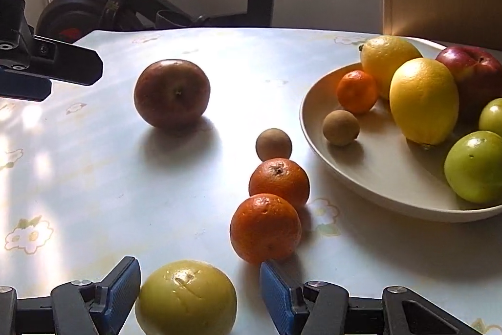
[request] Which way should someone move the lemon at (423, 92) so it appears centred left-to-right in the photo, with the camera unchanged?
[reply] Left.
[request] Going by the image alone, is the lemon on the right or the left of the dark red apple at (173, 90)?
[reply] Right.
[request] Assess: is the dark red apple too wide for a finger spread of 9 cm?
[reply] No.
